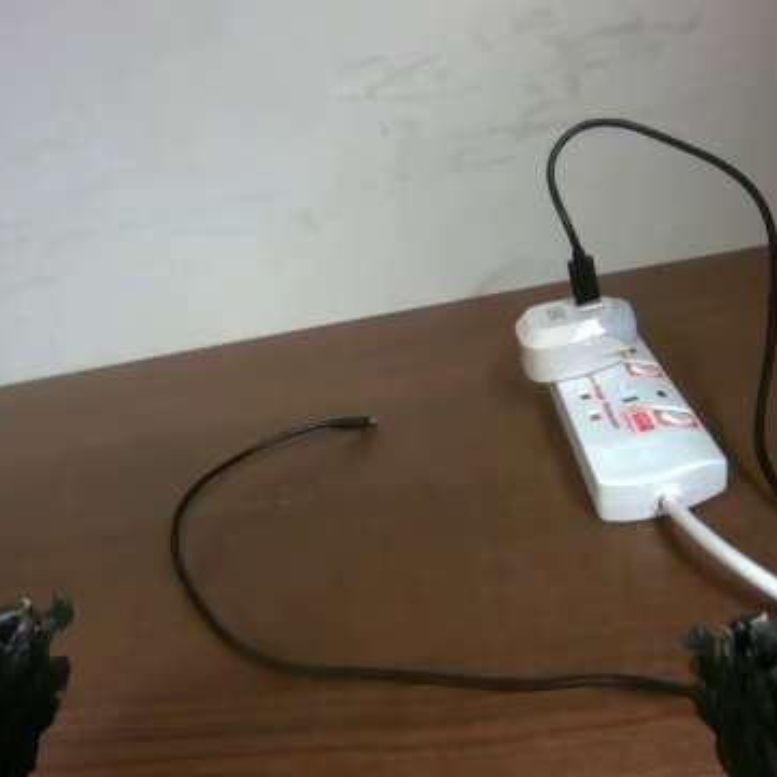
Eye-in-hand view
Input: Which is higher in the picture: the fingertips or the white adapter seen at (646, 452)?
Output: The white adapter seen at (646, 452)
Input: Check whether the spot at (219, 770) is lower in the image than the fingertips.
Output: Yes
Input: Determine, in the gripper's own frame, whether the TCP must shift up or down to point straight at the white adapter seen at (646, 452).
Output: Down
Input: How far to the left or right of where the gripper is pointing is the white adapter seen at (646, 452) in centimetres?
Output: Right: 12.8 cm
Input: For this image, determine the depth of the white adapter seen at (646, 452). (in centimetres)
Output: 35.2 cm
